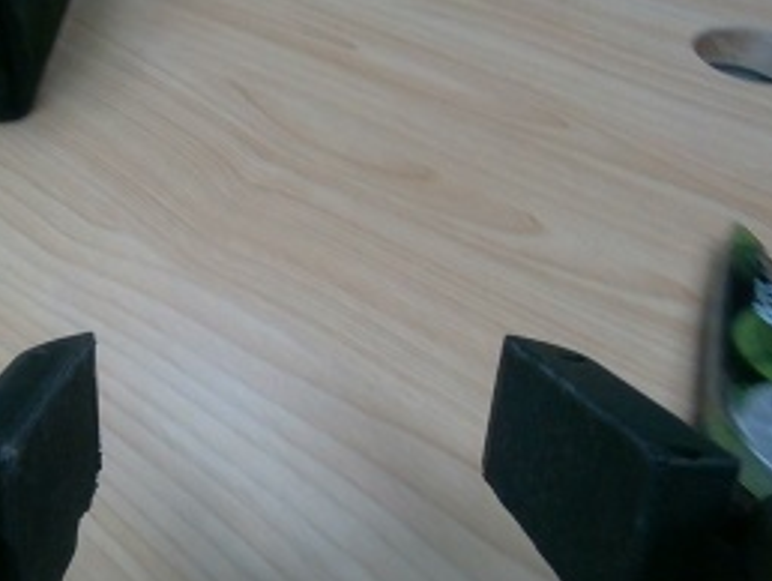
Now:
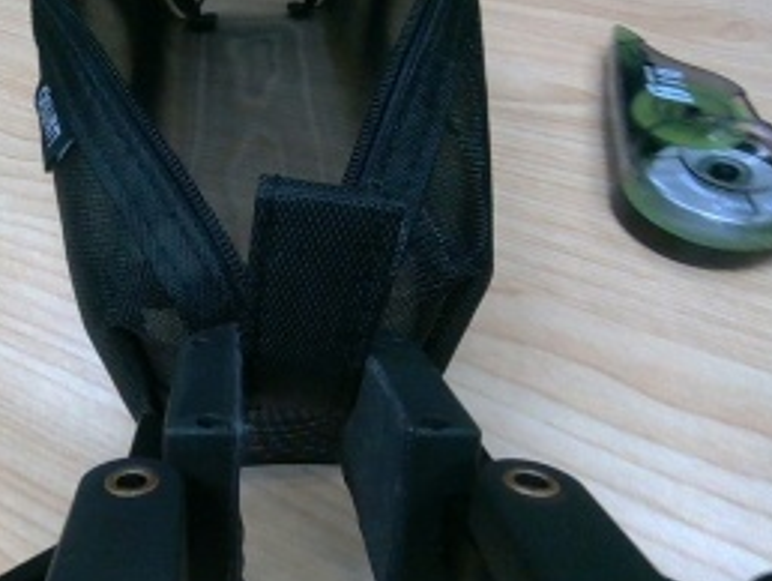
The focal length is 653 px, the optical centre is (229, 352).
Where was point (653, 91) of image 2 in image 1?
[762, 313]
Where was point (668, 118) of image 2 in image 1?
out of view
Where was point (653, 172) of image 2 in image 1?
[741, 413]
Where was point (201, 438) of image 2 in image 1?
on the gripper
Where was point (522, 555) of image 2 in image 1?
on the gripper
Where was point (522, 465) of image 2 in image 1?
on the gripper
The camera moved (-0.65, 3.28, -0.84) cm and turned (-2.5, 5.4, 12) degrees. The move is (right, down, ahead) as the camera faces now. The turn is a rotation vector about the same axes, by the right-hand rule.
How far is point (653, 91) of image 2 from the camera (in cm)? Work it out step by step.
Same point in image 1: (762, 313)
Lens distortion: small
With the camera's turn undone = (762, 313) rotated by (2.5, -5.4, -12) degrees = (649, 191)
Disparity in y = 191 − 91 = 100 px
Pixels from centre = 191 − 352 = -161 px
Depth = (focal length × move down − pixels from centre × move ahead) ÷ disparity = (653 × 3.28 − (-161) × (-0.84)) ÷ 100 = (2141.84 − 135.24) ÷ 100 = 2006.6 ÷ 100 = 20.1 cm
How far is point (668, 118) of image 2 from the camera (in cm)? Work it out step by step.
Same point in image 1: out of view, so can't triangulate
Depth ≈ 18.9 cm
